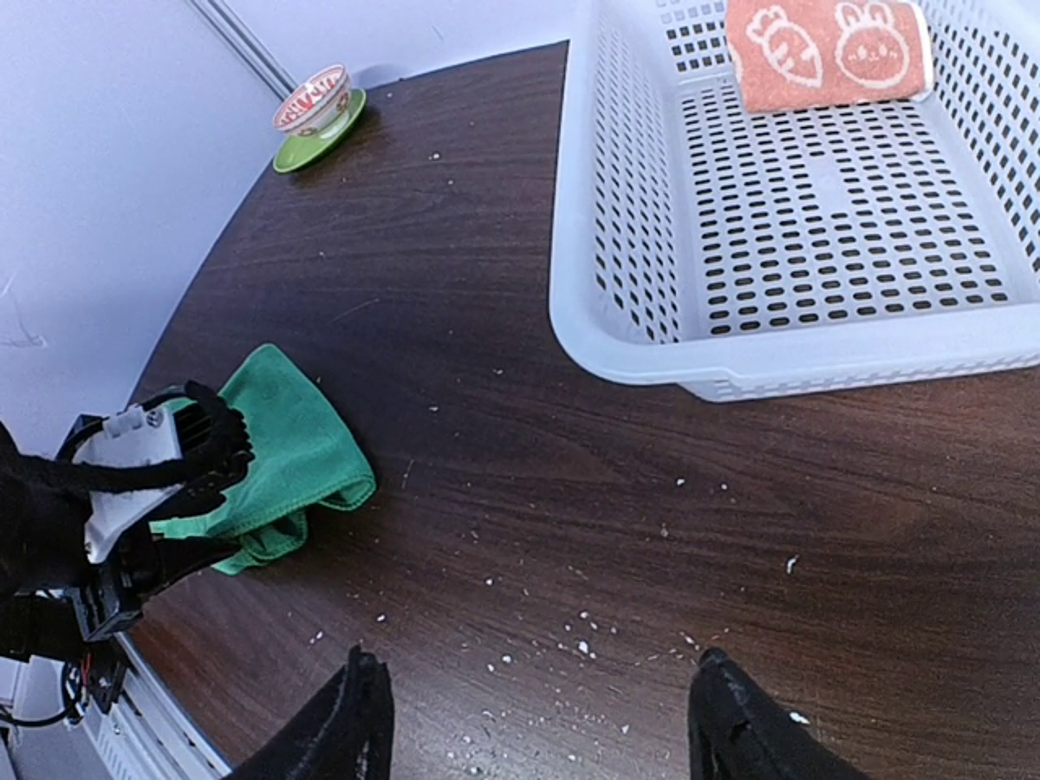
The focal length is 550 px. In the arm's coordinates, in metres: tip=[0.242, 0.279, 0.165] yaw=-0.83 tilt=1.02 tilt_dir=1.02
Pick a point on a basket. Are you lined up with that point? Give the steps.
Basket: pixel (829, 212)
Spot straight below the gripper: (685, 677)
Gap right in the image ≈ 0.127 m
Gap up in the image ≈ 0.228 m
Image right, in the arm's axes = (cos(yaw), sin(yaw)) = (cos(-0.83), sin(-0.83)) = (0.675, -0.738)
Image up, in the arm's axes = (-sin(yaw), cos(yaw)) = (0.738, 0.675)
Move = gap right × image right + gap up × image up = 0.127 × (0.675, -0.738) + 0.228 × (0.738, 0.675) = (0.254, 0.060) m
Goal = tip + move = (0.242, 0.279) + (0.254, 0.060) = (0.496, 0.339) m
Length of the move = √(0.254² + 0.060²) = 0.261 m
Lined up (within 0.02 m)? 0.261 ≥ 0.02, so no
